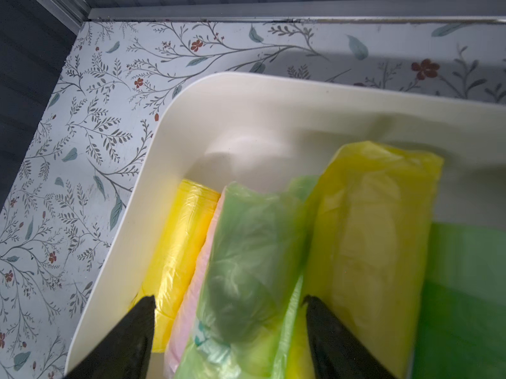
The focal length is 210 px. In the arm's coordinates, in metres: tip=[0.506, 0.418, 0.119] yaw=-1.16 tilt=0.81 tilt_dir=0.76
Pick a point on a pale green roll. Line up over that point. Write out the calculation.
Pale green roll: pixel (247, 264)
Spot straight below the gripper: (236, 308)
Gap right in the picture ≈ 0.006 m
Gap up in the picture ≈ 0.018 m
Picture right, in the arm's axes = (cos(yaw), sin(yaw)) = (cos(-1.16), sin(-1.16)) = (0.399, -0.917)
Picture up, in the arm's axes = (-sin(yaw), cos(yaw)) = (0.917, 0.399)
Move = gap right × picture right + gap up × picture up = 0.006 × (0.399, -0.917) + 0.018 × (0.917, 0.399) = (0.019, 0.002) m
Target = tip + move = (0.506, 0.418) + (0.019, 0.002) = (0.525, 0.420) m
Distance to move = √(0.019² + 0.002²) = 0.019 m
Lined up already (within 0.02 m)? 0.019 < 0.02, so yes
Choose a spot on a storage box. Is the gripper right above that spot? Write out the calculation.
Storage box: pixel (234, 99)
Spot straight below the gripper: (236, 308)
Gap right in the picture ≈ -0.011 m
Gap up in the picture ≈ 0.128 m
Picture right, in the arm's axes = (cos(yaw), sin(yaw)) = (cos(-1.16), sin(-1.16)) = (0.399, -0.917)
Picture up, in the arm's axes = (-sin(yaw), cos(yaw)) = (0.917, 0.399)
Move = gap right × picture right + gap up × picture up = -0.011 × (0.399, -0.917) + 0.128 × (0.917, 0.399) = (0.113, 0.061) m
Target = tip + move = (0.506, 0.418) + (0.113, 0.061) = (0.619, 0.479) m
Distance to move = √(0.113² + 0.061²) = 0.128 m
Lined up (within 0.02 m)? 0.128 ≥ 0.02, so no
